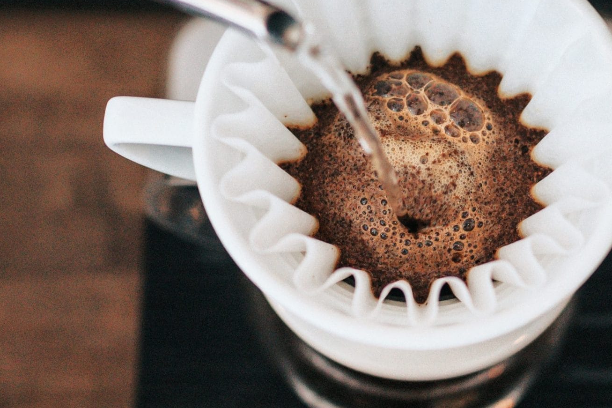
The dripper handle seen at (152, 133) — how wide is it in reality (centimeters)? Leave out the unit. 1.9
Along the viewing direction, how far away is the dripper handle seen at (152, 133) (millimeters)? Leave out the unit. 307
